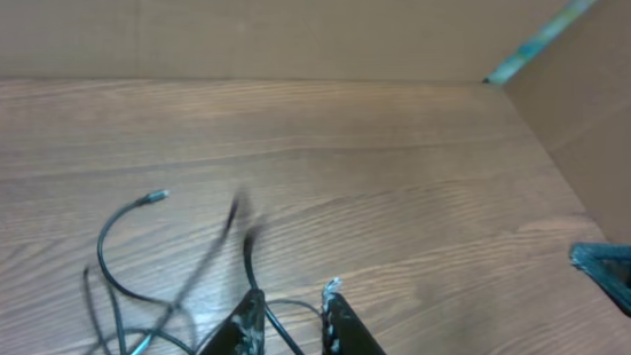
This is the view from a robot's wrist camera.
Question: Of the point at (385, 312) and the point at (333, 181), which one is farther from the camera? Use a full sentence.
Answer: In terms of distance to the camera, between the point at (333, 181) and the point at (385, 312) the larger belongs to the point at (333, 181).

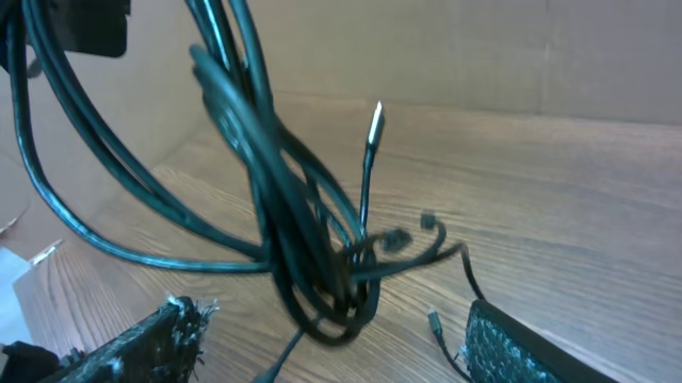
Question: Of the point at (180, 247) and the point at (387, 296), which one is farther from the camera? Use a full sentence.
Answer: In terms of distance to the camera, between the point at (387, 296) and the point at (180, 247) the larger belongs to the point at (180, 247).

